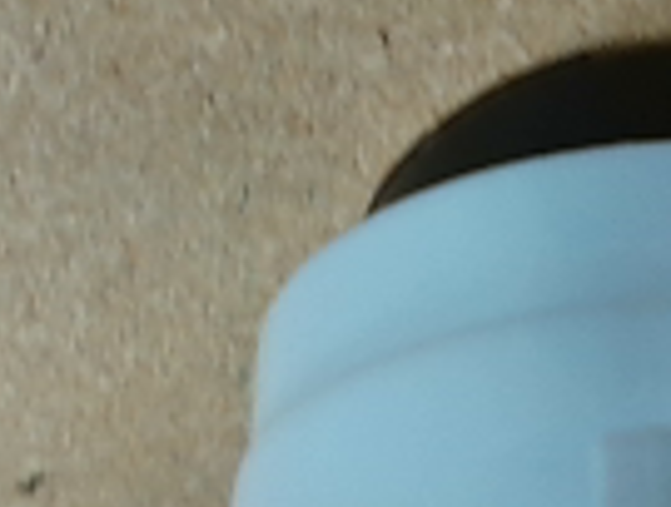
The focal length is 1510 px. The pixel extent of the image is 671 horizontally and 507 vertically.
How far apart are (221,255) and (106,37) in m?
0.061

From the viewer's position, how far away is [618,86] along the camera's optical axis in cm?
27.5

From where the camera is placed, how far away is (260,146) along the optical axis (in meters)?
0.296

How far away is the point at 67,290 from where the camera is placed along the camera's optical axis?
32.4cm

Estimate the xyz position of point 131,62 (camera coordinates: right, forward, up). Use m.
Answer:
(-0.036, 0.279, 0.034)

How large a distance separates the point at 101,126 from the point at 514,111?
0.077 m

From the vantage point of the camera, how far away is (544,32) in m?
0.278

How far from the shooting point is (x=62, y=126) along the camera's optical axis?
11.41 inches

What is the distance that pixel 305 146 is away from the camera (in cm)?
29.7

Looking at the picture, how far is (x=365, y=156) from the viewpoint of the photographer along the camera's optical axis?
30.0 cm

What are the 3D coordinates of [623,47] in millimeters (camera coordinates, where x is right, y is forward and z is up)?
(54, 281, 39)

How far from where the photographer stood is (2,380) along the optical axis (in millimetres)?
344

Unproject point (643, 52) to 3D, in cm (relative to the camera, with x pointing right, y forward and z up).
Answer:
(5.7, 28.0, 3.8)

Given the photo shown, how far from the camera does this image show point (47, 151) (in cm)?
29.5
